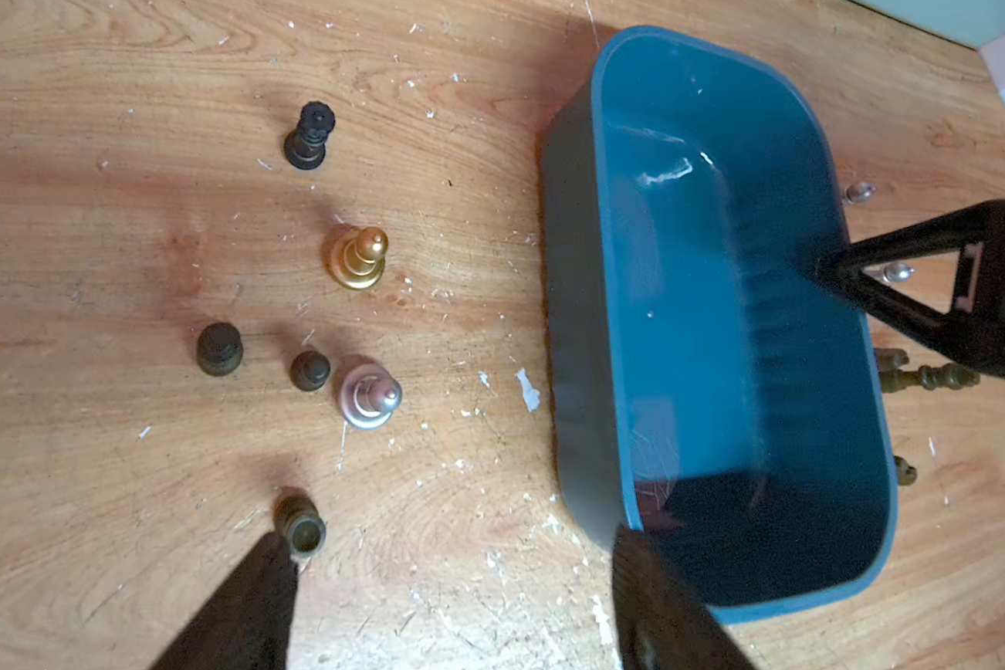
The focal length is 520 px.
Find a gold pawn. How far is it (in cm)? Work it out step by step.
Location: (357, 254)
Edges: (351, 288), (362, 228)
Apparent span = √((362 − 351)² + (288 − 228)²) = 61 px
Actual span ≈ 2.7 cm
Depth = focal length × actual span / apparent span = 520 × 2.7 / 61 = 23.0 cm
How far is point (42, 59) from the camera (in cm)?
21.0
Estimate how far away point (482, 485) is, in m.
0.239
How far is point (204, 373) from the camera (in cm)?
20.7
